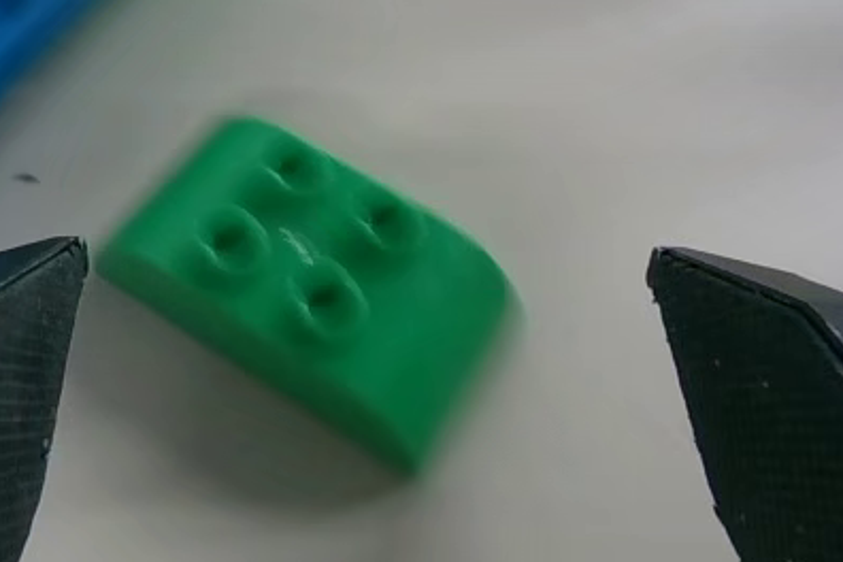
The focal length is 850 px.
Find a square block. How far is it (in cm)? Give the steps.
Position in the image: (296, 265)
Opposite edges: (167, 179), (468, 376)
Size in pixels = √((468 - 167)² + (376 - 179)²) = 360 px
Physical size ≈ 5.8 cm
Depth = focal length × physical size / size in pixels = 850 × 5.8 / 360 = 13.7 cm
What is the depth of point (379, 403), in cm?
12.1
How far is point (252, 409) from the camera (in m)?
0.137
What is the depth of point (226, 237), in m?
0.132
